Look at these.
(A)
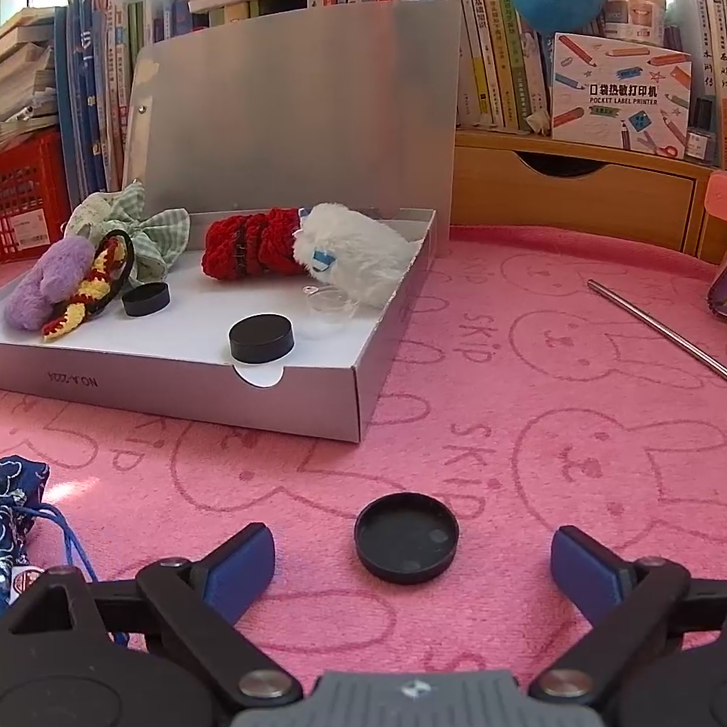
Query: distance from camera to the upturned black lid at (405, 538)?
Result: 15.9 centimetres
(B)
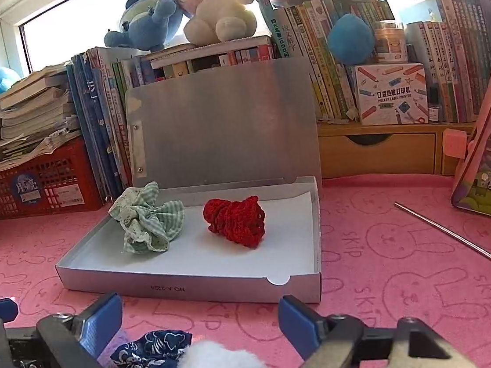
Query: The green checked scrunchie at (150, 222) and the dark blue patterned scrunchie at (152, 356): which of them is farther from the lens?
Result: the green checked scrunchie
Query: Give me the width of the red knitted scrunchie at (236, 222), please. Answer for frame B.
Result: 6.8 centimetres
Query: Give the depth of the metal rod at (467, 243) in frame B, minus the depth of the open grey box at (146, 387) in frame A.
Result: 8.0 centimetres
